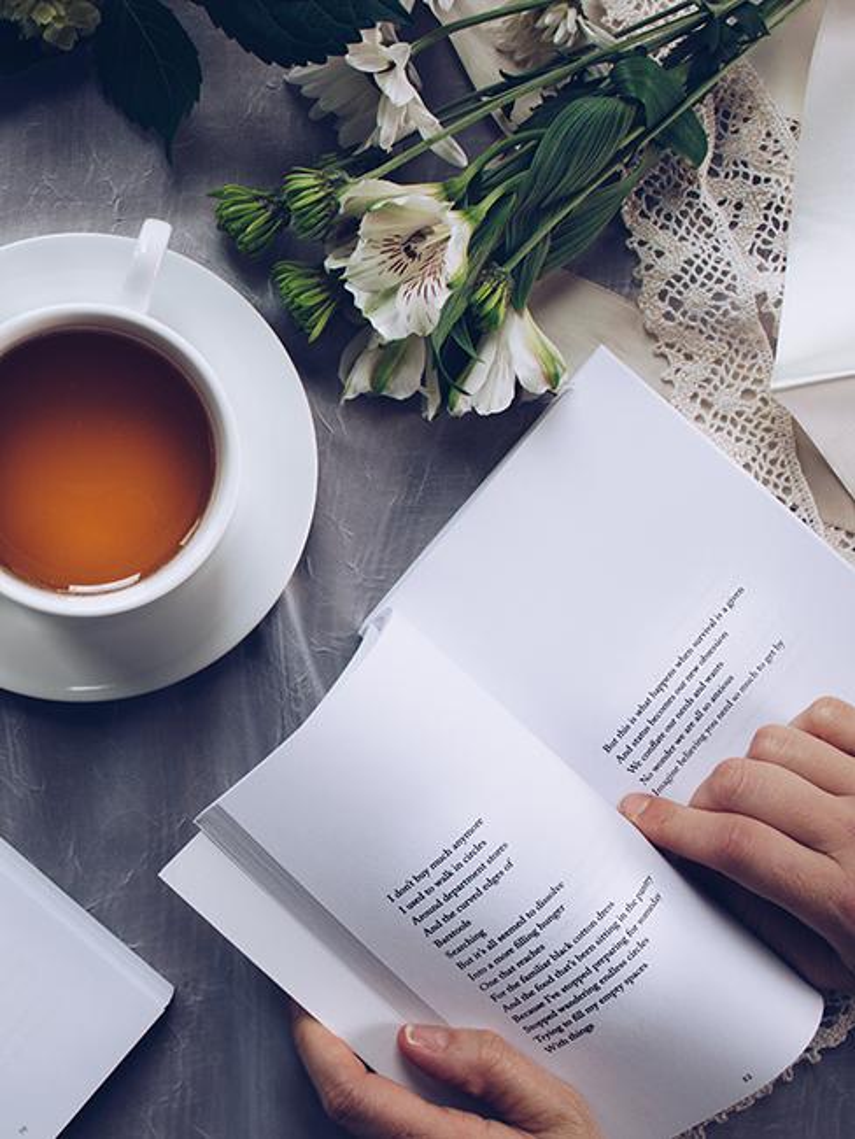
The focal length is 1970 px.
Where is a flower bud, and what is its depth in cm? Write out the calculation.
Location: (305, 295)
Edges: (284, 261), (325, 326)
Apparent span = sqrt((325 - 284)**2 + (326 - 261)**2) = 77 px
True span ~ 2.8 cm
Distance = focal length * true span / apparent span = 1970 * 2.8 / 77 = 71.6 cm
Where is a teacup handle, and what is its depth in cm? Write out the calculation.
Location: (146, 265)
Edges: (134, 311), (160, 221)
Apparent span = sqrt((160 - 134)**2 + (311 - 221)**2) = 94 px
True span ~ 3.2 cm
Distance = focal length * true span / apparent span = 1970 * 3.2 / 94 = 67.1 cm
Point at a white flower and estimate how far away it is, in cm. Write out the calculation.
Location: (374, 95)
Edges: (293, 67), (466, 160)
Apparent span = sqrt((466 - 293)**2 + (160 - 67)**2) = 196 px
True span ~ 7.0 cm
Distance = focal length * true span / apparent span = 1970 * 7.0 / 196 = 70.4 cm
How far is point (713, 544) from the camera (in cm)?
75.4
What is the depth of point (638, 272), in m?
0.765
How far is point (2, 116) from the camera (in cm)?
74.0
